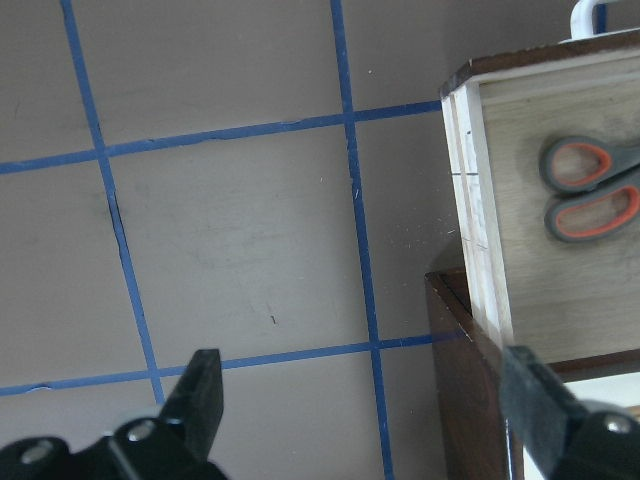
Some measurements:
distance between the surface at 23,32 and the surface at 415,445: 22 in
the surface at 134,89 range from camera: 17 in
deeper of the surface at 23,32 and the surface at 415,445: the surface at 415,445
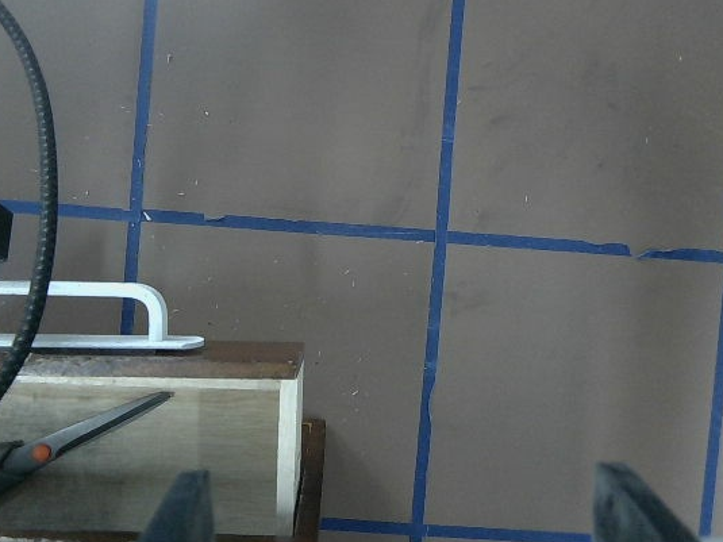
distance between the surface at 631,115 and the surface at 627,53: 2 in
the surface at 631,115 range from camera: 20 in
deeper of the surface at 27,384 and the surface at 365,408: the surface at 365,408
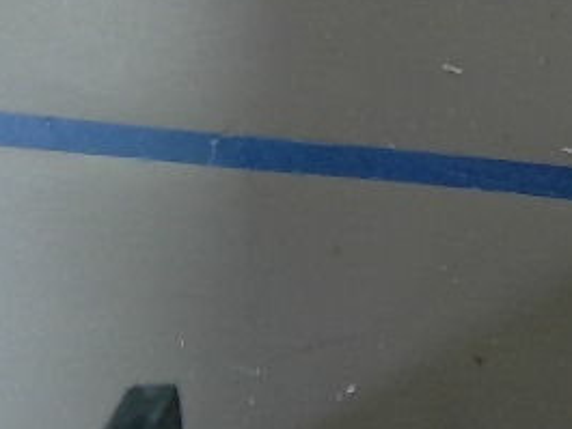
distance between the surface at 35,91 and the surface at 415,95: 4 in
the surface at 480,210 range from camera: 11 in
deeper of the surface at 469,393 and the surface at 361,50: the surface at 469,393
